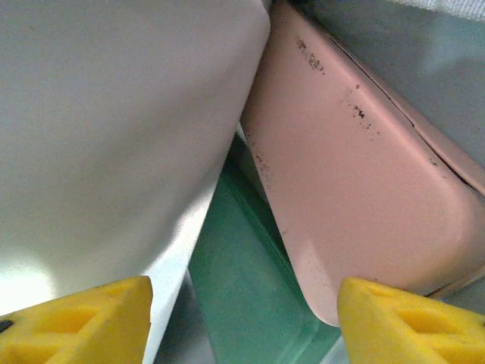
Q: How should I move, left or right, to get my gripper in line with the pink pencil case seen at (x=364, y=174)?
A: Right
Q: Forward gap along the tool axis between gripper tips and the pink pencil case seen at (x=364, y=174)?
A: Roughly 1.4 centimetres
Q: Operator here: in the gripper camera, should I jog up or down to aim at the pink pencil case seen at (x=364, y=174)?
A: Up
